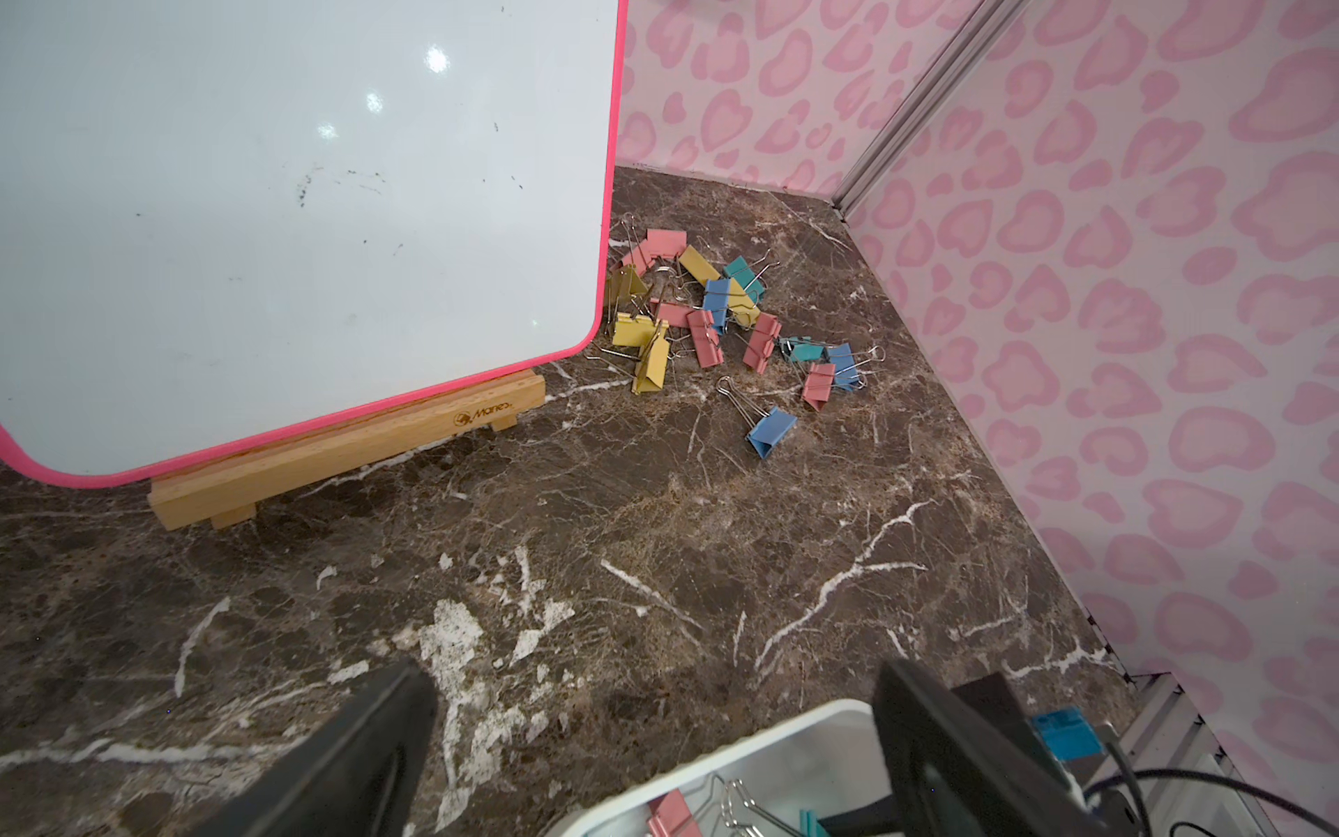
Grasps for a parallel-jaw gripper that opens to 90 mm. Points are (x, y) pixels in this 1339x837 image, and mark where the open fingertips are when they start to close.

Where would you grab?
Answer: [[828, 341], [856, 401]]

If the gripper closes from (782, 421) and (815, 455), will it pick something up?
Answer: No

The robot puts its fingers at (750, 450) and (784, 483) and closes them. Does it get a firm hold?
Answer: No

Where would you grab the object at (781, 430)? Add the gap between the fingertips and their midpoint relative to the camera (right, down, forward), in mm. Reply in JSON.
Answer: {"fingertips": [[752, 413], [785, 448]], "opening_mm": 44, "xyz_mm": [109, 13, 449]}

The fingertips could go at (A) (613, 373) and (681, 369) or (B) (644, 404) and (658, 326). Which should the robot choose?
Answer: A

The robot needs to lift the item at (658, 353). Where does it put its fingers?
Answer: [[630, 354], [671, 371]]

